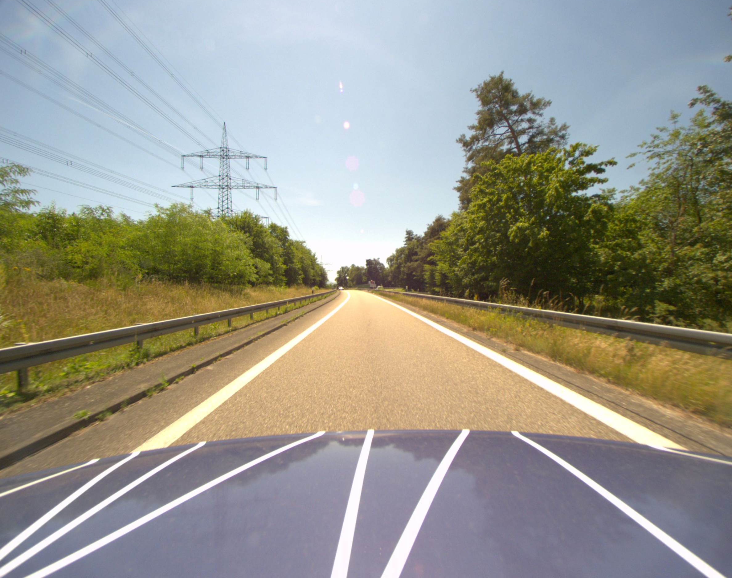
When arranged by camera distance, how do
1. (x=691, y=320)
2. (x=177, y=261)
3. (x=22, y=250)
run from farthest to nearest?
(x=177, y=261), (x=22, y=250), (x=691, y=320)

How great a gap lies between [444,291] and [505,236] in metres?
14.8

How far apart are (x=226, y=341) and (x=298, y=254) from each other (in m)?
55.1

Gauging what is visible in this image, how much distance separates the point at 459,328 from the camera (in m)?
9.80

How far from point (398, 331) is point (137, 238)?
587 inches

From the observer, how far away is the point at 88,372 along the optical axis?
5.12 m

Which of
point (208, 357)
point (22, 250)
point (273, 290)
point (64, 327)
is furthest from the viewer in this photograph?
point (273, 290)

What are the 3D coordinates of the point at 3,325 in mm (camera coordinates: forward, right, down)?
(6246, -7844, 800)

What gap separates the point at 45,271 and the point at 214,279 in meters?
12.2

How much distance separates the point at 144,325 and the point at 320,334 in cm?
527

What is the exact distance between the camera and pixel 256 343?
8474mm

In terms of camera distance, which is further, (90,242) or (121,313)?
(90,242)

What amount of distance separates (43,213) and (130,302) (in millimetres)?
8524

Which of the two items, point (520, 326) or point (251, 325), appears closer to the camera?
point (520, 326)

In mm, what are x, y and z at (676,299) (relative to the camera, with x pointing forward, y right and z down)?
(8160, 9268, 305)

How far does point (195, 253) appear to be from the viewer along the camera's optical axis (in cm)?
1805

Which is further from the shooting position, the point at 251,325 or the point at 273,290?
the point at 273,290

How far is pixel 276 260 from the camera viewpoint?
36135 mm

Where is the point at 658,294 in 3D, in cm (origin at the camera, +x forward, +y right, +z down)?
(812, 867, 16)

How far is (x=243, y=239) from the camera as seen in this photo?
2617 centimetres

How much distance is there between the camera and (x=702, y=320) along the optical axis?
7.77m

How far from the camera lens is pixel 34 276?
948cm

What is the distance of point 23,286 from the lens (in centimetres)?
848
